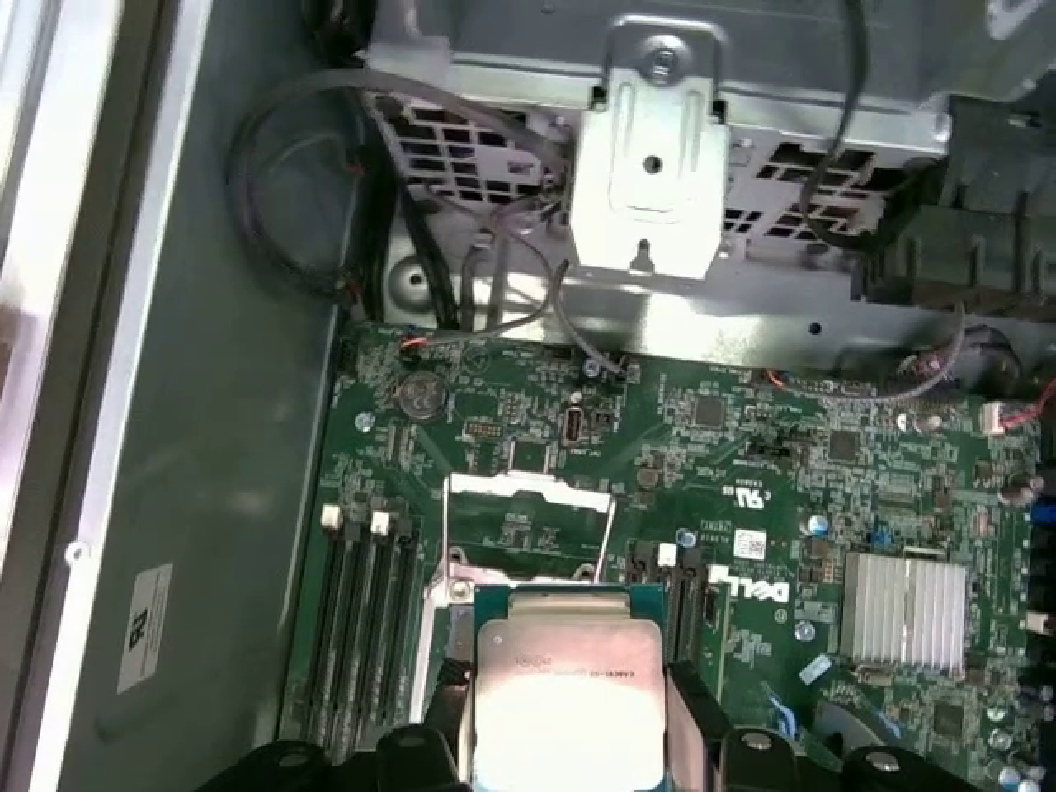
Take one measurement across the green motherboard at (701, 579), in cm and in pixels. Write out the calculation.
Actual size ≈ 30.1 cm
Opposite edges: (307, 536), (1024, 615)
Size in pixels = √((1024 - 307)² + (615 - 536)²) = 721 px
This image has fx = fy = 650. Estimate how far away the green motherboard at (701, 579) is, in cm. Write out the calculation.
Distance from the camera = focal length · actual size / size in pixels = 650 · 30.1 / 721 = 27.1 cm
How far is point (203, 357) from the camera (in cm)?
18.0
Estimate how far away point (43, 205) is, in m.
0.139
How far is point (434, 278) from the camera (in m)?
0.300
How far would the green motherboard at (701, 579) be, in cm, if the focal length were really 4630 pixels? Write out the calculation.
Distance from the camera = focal length · actual size / size in pixels = 4630 · 30.1 / 721 = 193.3 cm
